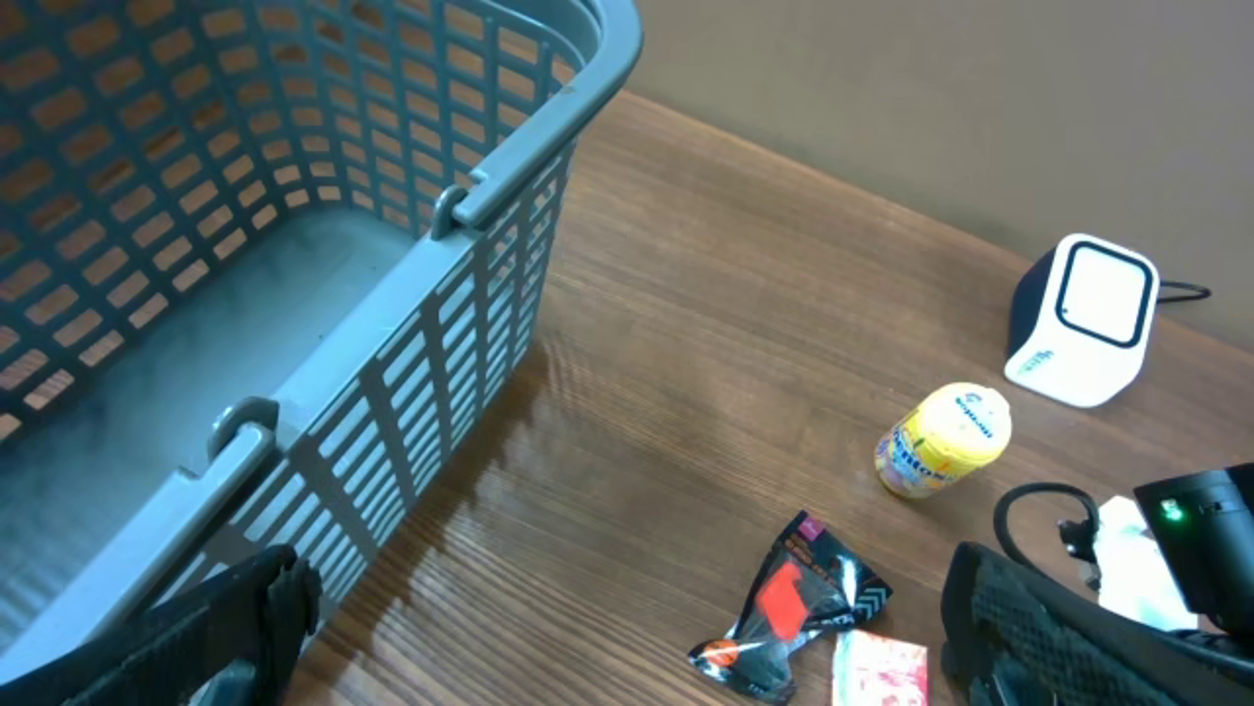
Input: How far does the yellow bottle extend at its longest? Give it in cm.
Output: 10.5 centimeters.
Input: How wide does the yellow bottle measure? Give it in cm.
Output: 5.6 centimeters.
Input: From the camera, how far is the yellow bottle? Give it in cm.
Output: 42.4 centimeters.
